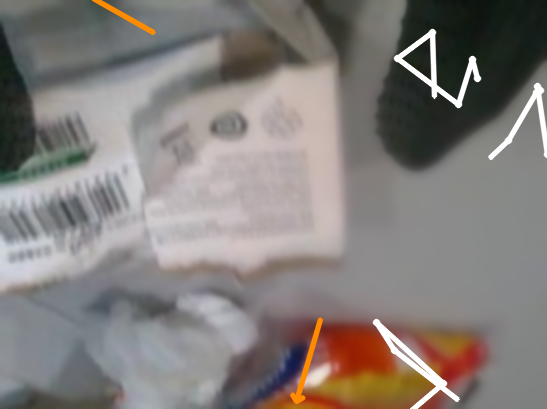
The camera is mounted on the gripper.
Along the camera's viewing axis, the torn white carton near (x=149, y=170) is 127 mm out.
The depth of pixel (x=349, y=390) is 253 mm.
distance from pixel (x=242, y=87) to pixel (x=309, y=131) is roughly 18 mm
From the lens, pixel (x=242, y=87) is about 110 mm away.
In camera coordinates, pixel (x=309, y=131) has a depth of 118 mm.
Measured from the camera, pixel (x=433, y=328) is 256 mm away.
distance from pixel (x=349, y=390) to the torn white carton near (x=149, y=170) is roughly 170 mm
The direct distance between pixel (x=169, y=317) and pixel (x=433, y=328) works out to 127 mm.
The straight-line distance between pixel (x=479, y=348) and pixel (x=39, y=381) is 192 mm.
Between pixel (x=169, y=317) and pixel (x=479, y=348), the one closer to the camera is pixel (x=169, y=317).
